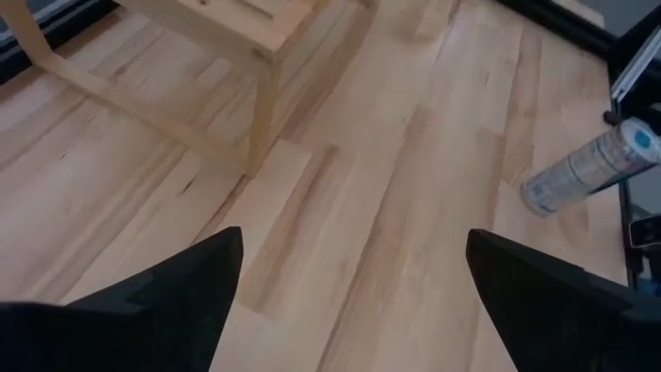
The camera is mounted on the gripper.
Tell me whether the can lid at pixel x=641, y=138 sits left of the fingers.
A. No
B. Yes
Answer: A
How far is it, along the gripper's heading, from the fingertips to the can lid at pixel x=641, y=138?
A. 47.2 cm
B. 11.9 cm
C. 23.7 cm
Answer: C
